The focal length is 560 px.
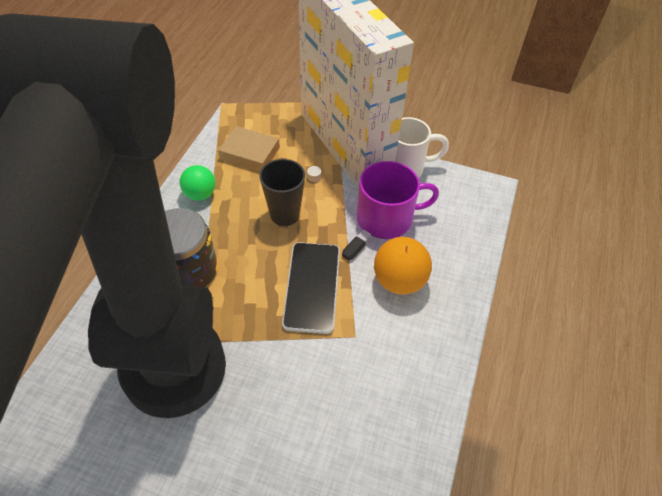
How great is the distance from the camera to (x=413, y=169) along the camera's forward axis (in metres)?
0.934

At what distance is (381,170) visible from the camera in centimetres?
88.5

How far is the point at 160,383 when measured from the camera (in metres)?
0.687

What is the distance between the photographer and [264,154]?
95.6 centimetres

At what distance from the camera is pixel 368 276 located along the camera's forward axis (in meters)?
0.843

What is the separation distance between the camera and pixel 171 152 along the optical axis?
2265mm

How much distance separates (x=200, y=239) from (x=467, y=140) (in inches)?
71.11

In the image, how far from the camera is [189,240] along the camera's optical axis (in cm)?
75.4

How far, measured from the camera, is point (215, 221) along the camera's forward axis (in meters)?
0.897

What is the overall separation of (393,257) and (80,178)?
47.1 cm

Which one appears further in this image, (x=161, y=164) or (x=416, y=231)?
(x=161, y=164)

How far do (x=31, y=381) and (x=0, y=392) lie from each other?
0.461 metres

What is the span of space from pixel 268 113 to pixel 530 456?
1.202 metres

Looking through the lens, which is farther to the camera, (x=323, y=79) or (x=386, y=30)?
(x=323, y=79)

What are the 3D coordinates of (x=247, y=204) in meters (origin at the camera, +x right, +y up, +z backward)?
(-0.137, 0.071, -0.920)

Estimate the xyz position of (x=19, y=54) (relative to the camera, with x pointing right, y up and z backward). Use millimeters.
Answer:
(-216, 134, -391)

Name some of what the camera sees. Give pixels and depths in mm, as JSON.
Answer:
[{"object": "box", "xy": [248, 148], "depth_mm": 963}, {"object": "mug", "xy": [390, 189], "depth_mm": 920}, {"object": "phone", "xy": [311, 288], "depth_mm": 817}, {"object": "ball", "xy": [197, 183], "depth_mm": 880}]

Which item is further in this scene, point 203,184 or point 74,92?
point 203,184
